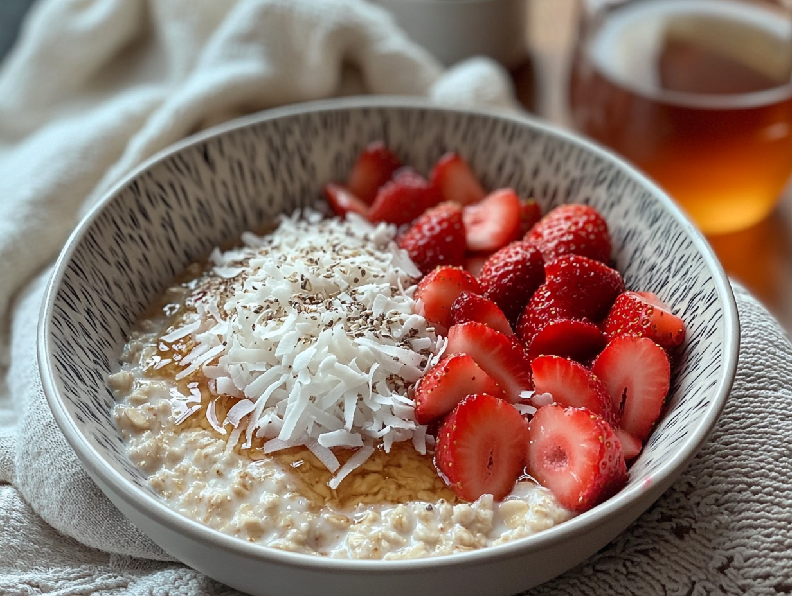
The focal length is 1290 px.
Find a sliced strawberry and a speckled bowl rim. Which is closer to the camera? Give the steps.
Sliced strawberry: pixel (575, 456), depth ≈ 29.8 cm
Speckled bowl rim: pixel (393, 566), depth ≈ 26.9 cm
Depths: 26.9 < 29.8
Closer: speckled bowl rim
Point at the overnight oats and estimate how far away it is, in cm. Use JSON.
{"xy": [398, 370], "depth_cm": 32.4}
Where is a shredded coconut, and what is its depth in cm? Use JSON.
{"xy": [314, 340], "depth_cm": 32.5}
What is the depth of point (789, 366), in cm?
32.9
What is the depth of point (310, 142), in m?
0.398
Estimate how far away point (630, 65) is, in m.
0.449
